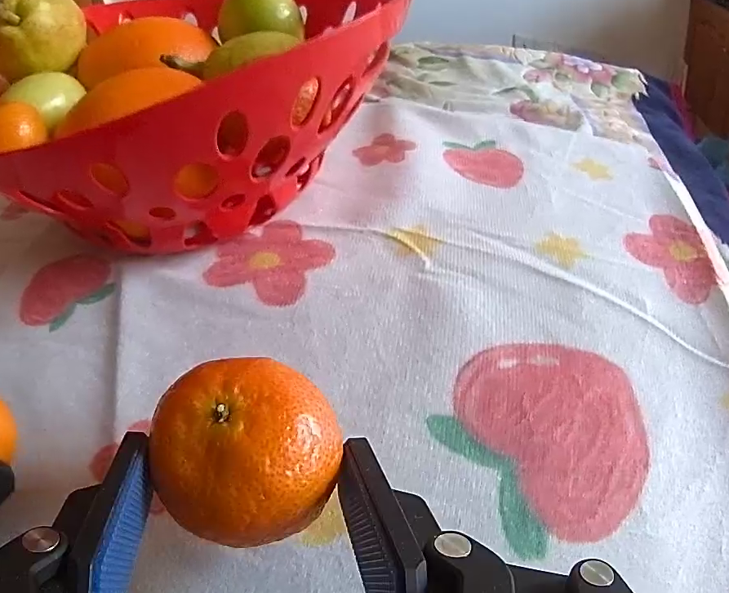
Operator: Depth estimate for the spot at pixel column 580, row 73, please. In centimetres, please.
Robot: 107.6 centimetres
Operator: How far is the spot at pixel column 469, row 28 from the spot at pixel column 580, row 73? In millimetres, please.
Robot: 873 millimetres
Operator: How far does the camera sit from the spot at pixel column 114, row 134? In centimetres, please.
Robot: 12.5 centimetres
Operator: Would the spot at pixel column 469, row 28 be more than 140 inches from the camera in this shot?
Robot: No
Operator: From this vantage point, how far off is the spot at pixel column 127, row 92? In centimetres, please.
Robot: 17.6 centimetres
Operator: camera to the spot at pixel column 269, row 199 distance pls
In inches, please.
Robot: 8.2 inches
